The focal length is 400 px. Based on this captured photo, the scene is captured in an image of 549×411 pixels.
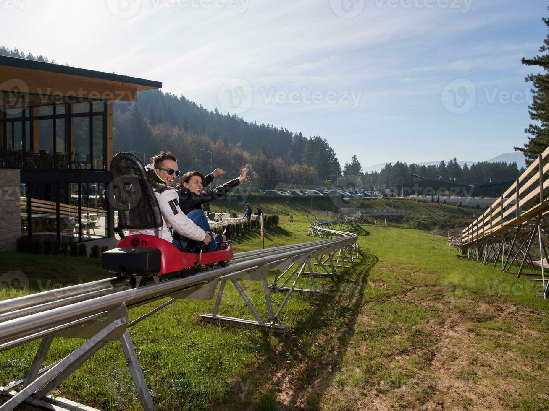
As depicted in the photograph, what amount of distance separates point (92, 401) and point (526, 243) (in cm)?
1420

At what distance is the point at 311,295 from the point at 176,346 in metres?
4.03

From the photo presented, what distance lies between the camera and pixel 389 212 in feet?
203

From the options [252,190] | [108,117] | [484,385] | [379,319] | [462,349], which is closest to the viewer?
[484,385]

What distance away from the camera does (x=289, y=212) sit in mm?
57921

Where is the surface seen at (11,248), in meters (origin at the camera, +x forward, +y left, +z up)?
(15.91, 10.69, -1.73)

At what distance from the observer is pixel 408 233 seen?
1565 inches

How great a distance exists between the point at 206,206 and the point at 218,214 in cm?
1008

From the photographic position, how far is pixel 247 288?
911cm

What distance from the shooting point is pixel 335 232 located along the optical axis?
1857 centimetres

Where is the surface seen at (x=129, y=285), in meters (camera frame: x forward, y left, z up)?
(3.94, 1.45, -0.80)

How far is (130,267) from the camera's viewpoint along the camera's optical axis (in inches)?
139

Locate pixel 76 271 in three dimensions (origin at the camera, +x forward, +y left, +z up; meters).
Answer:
(10.82, 5.45, -1.82)

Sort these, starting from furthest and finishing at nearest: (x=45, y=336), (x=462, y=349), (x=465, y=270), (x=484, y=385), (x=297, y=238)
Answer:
(x=297, y=238) → (x=465, y=270) → (x=462, y=349) → (x=484, y=385) → (x=45, y=336)

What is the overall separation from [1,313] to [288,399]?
2718 mm

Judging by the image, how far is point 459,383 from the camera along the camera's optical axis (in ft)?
14.9

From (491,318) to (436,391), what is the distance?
3600mm

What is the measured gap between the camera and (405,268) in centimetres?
1329

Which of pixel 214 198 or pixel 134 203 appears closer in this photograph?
pixel 134 203

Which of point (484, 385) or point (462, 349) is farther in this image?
point (462, 349)

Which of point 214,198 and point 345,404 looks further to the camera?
point 214,198

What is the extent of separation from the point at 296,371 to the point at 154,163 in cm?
289

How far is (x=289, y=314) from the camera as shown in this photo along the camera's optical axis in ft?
22.8
